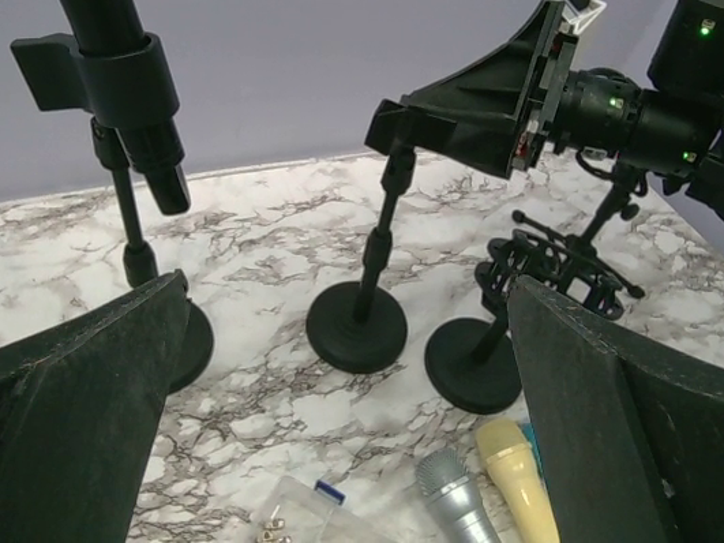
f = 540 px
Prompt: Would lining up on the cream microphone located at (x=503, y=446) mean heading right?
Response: Yep.

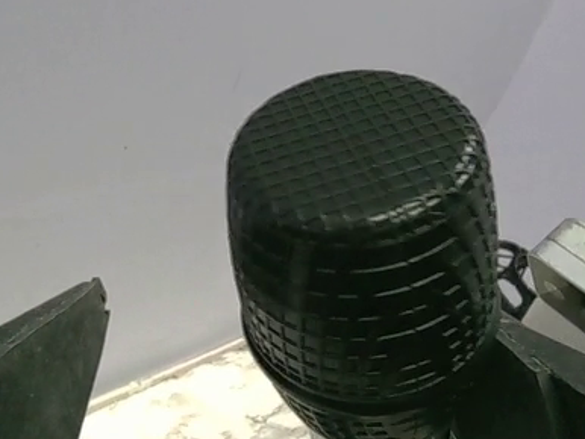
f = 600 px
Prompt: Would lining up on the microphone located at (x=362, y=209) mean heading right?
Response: Yep.

